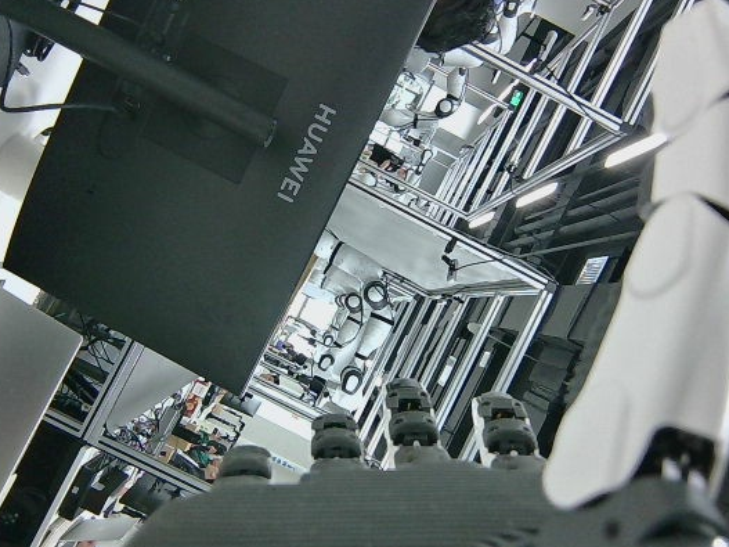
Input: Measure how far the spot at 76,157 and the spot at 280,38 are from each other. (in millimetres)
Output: 257 mm
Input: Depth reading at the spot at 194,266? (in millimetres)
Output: 685 mm
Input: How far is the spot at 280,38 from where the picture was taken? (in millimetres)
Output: 665 mm
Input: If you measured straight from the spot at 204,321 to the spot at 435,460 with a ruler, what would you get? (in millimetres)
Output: 553 mm
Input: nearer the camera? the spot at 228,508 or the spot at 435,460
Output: the spot at 228,508
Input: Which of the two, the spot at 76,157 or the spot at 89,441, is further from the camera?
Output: the spot at 89,441
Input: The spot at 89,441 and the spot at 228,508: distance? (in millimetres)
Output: 2215 mm
